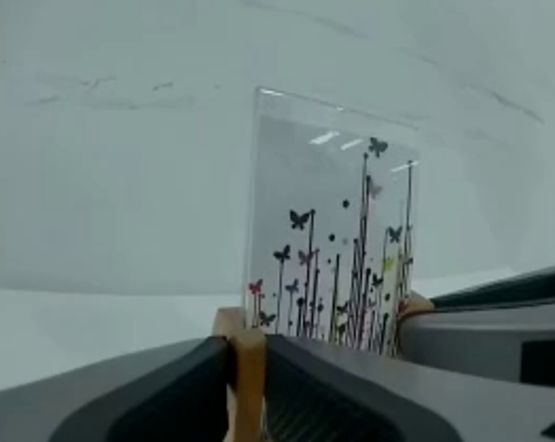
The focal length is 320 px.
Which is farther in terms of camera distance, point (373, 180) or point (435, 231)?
point (435, 231)

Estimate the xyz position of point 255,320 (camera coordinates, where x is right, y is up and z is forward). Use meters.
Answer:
(-0.008, -0.037, 0.117)

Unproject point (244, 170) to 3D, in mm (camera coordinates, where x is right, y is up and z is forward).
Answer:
(-46, 71, 439)

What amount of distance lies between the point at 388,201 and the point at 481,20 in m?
0.677

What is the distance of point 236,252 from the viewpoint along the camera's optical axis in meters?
0.478

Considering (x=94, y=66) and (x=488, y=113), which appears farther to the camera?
(x=488, y=113)

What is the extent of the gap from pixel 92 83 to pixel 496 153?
0.814 meters

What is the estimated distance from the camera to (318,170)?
12.4 centimetres

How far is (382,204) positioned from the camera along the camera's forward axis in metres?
0.139

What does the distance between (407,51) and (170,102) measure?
40.3 centimetres

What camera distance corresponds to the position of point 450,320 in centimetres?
11.8

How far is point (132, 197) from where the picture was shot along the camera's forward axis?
1.277 feet

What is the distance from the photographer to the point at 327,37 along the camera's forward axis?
1.378 feet

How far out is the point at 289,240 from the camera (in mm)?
120

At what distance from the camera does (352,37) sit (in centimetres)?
43.5

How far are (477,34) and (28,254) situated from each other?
87.9cm

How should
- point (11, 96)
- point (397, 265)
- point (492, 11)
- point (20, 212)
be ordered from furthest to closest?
point (492, 11) → point (20, 212) → point (11, 96) → point (397, 265)
